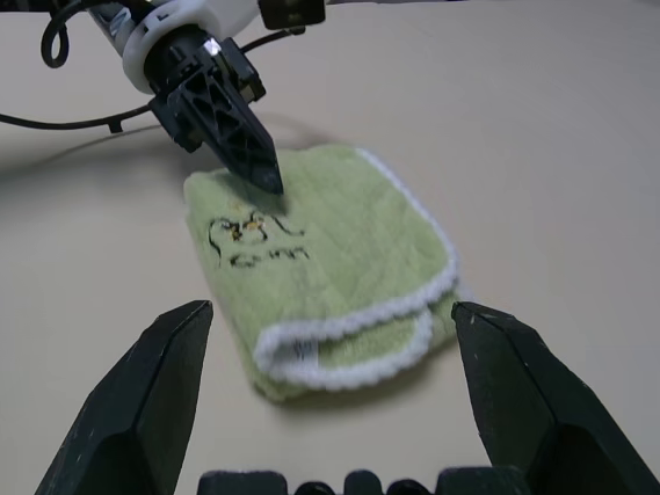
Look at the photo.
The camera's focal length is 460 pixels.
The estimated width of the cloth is 5.6 inches.
